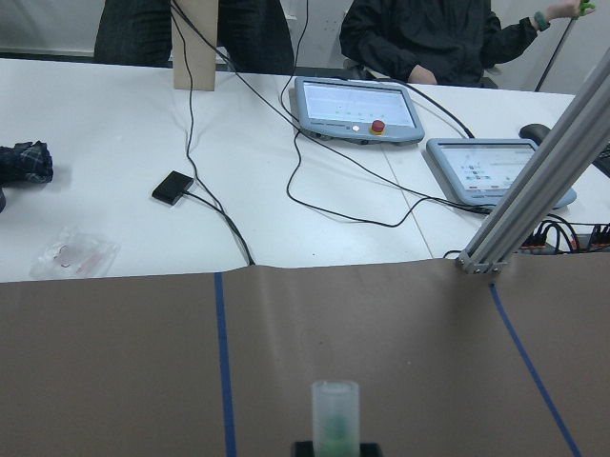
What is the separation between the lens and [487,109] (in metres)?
1.230

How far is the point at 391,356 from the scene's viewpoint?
21.96 inches

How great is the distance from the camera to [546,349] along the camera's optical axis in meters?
0.607

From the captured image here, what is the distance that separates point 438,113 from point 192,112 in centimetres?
63.7

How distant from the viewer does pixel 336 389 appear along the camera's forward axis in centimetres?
15.1

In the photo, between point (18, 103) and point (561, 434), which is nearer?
point (561, 434)

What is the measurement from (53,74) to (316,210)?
0.676m

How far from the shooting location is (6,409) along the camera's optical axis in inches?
17.36

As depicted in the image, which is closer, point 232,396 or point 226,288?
point 232,396

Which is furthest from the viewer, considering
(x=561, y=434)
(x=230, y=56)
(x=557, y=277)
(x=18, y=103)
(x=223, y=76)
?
(x=230, y=56)

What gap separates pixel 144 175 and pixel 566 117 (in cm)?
68.8

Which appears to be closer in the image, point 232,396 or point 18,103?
point 232,396

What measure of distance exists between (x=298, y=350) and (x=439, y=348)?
7.38 inches

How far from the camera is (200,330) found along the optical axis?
534mm

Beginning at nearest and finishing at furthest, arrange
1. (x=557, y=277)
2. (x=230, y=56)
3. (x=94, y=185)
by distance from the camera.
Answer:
1. (x=557, y=277)
2. (x=94, y=185)
3. (x=230, y=56)

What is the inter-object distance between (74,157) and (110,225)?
0.616 feet

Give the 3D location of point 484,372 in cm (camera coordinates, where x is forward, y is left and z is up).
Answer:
(56.6, -23.0, -18.3)

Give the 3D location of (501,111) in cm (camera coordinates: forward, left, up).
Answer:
(123.5, -55.0, 33.2)

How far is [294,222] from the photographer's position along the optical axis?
828mm

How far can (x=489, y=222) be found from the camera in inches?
24.07

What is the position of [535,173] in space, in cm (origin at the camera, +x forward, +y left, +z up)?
(53.4, -27.8, 6.9)

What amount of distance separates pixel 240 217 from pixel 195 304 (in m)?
0.280

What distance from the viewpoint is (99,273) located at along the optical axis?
0.681 meters
